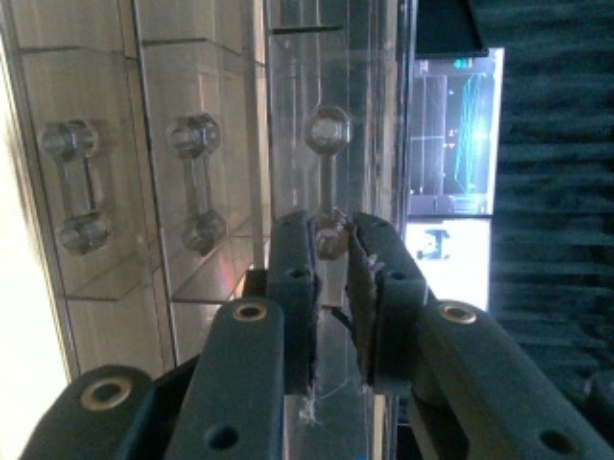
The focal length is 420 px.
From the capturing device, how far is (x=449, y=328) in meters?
0.07

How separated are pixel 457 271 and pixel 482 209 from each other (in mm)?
277

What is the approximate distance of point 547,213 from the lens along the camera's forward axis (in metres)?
1.83

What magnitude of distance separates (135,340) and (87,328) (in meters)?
0.02

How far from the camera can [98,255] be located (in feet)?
0.39

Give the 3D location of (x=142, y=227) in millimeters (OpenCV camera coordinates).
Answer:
(-47, -1, 116)

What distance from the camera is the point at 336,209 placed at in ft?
0.35

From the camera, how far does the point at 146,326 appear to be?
0.395 feet

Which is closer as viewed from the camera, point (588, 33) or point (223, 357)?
point (223, 357)

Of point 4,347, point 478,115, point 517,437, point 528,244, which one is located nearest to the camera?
point 517,437

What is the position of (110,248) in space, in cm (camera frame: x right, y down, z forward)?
(-5.7, 0.5, 11.8)

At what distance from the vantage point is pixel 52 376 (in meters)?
0.13

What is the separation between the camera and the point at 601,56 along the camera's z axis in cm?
170.1

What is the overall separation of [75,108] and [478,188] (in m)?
1.79

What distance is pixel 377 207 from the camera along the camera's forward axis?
0.359 ft

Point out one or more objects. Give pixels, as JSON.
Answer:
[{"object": "clear drawer handle", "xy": [327, 144]}]

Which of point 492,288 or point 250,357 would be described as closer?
point 250,357

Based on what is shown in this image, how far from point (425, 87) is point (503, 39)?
15.76 inches
